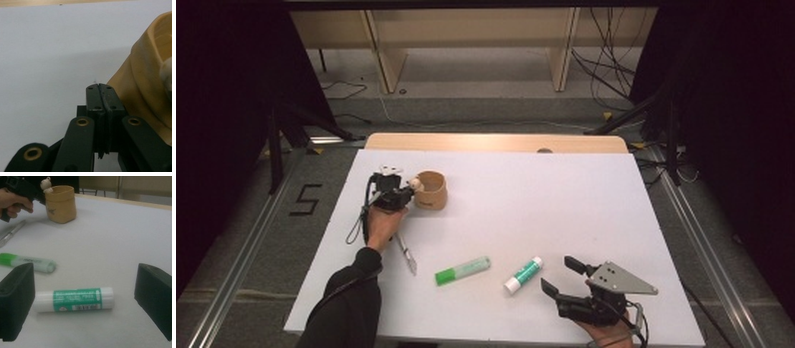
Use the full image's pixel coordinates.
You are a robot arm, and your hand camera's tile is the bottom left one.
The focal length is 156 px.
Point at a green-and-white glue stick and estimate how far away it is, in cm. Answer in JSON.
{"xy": [75, 298], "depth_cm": 18.3}
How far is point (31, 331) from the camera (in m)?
0.184
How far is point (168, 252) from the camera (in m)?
0.269
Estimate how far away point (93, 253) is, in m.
0.292
